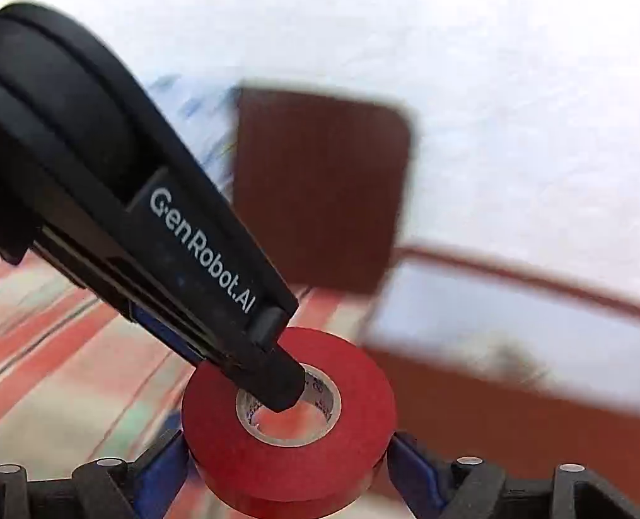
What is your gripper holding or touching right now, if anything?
A roll of red tape.

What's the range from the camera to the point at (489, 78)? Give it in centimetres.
51.1

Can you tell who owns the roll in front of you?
No, I can't tell from the photo.

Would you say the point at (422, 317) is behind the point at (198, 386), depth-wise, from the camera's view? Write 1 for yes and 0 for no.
1

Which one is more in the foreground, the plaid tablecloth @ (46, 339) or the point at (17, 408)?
point at (17, 408)

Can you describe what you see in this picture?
A black gripper marked GenRobot.AI is at a roll of red tape, with striped fabric, brown furniture-like surfaces and a pale wall blurred behind it.

